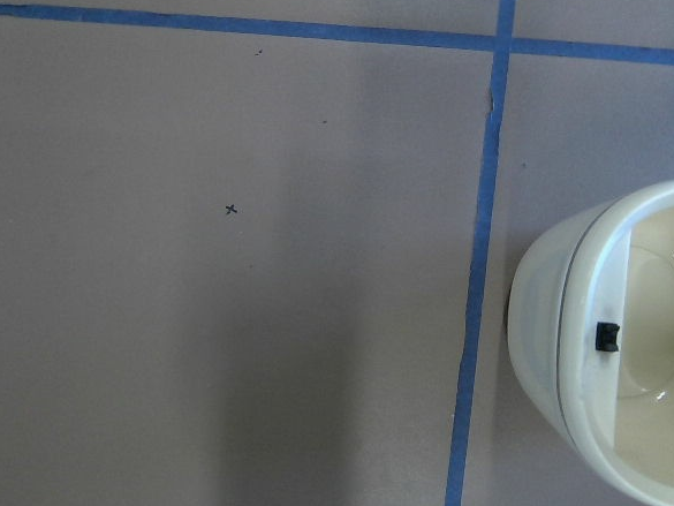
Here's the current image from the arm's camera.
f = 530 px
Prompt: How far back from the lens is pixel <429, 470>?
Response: About 347 millimeters.

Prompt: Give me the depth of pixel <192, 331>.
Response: About 364 millimeters.

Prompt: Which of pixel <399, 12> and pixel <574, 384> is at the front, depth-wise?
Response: Pixel <574, 384>.

